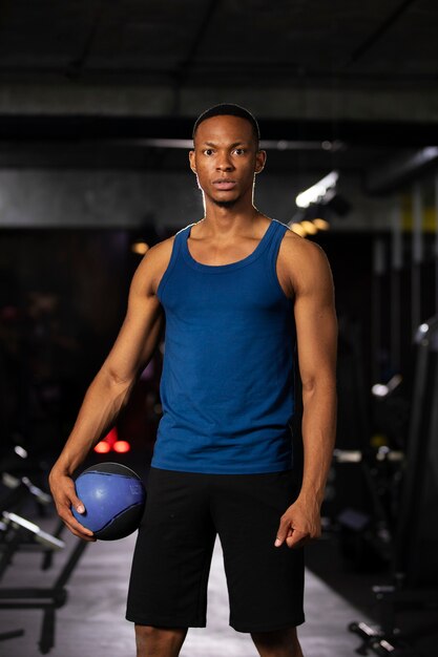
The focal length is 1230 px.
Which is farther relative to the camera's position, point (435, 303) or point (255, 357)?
point (435, 303)

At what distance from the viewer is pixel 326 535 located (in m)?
6.52

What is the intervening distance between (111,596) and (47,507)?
2.50 meters

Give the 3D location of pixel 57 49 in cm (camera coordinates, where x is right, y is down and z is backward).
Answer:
(-68, -118, -519)

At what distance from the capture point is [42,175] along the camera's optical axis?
591 cm

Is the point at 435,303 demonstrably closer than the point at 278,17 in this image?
No

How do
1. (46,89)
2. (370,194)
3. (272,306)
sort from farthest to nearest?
(370,194) → (46,89) → (272,306)

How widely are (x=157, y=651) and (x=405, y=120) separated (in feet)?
15.1

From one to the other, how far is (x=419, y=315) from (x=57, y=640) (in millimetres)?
7980

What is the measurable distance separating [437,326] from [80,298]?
2283 millimetres

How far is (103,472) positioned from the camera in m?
2.34

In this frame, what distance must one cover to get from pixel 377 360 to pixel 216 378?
10059 mm

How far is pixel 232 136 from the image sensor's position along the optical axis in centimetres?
234

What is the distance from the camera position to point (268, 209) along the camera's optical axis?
5098 mm

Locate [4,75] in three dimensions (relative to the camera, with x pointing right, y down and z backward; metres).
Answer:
(-0.91, -1.08, -5.25)

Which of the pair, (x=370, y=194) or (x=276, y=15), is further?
(x=370, y=194)

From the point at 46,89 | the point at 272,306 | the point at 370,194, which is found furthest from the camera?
the point at 370,194

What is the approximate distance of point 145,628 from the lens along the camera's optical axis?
93.0 inches

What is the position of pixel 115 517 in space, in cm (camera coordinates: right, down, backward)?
(-20, 36, -231)

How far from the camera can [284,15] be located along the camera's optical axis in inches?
222

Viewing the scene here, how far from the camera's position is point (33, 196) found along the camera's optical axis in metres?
5.87

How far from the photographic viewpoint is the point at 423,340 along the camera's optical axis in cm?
462

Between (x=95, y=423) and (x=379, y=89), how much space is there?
4646 millimetres
